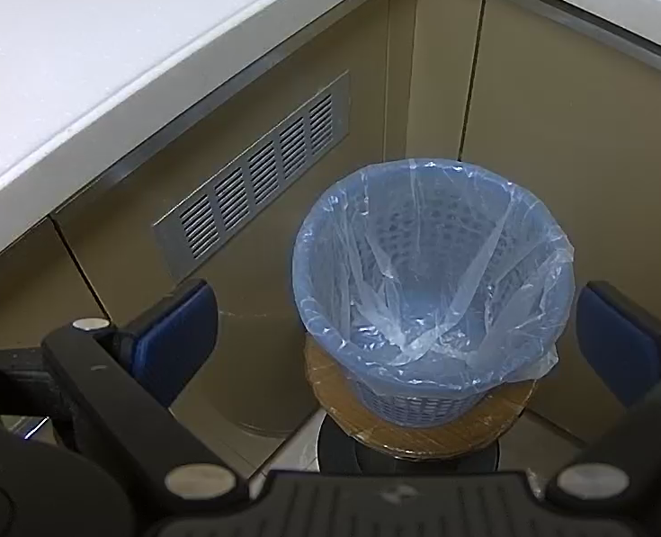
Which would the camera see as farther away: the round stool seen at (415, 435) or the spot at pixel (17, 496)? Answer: the round stool seen at (415, 435)
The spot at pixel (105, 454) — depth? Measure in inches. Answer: 3.1 in
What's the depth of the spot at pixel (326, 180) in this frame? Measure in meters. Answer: 0.652 m
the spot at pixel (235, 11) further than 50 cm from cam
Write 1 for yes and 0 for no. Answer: 0
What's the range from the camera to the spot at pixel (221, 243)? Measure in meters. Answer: 0.561 m
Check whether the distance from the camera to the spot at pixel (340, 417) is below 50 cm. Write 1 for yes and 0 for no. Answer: 0
